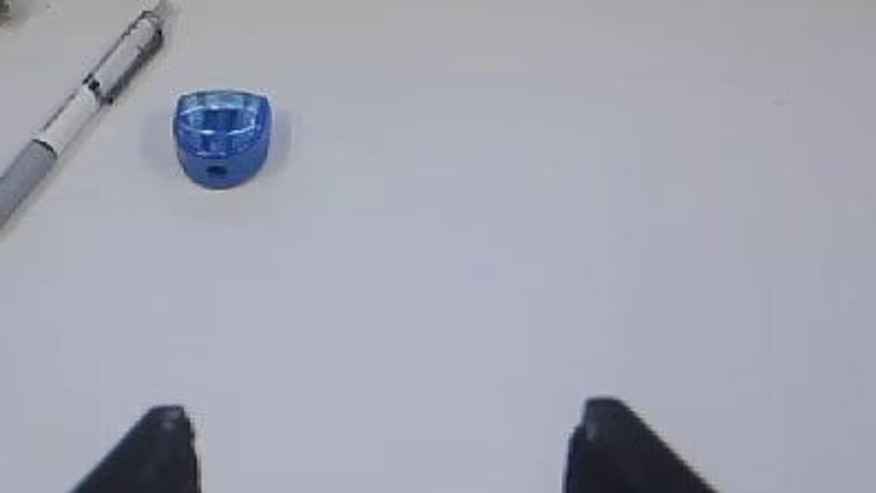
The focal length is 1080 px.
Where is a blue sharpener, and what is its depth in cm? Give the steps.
Position in the image: (222, 124)
Edges: (222, 91), (222, 189)
Span in the image = 189 - 91 = 98 px
Physical span ≈ 4.0 cm
Depth = focal length · physical span / span in the image = 1080 · 4.0 / 98 = 44.1 cm
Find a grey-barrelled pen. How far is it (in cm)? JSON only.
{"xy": [140, 43], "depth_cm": 46.2}
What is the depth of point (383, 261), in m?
0.402
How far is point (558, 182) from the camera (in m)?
0.427
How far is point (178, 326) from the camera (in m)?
0.385
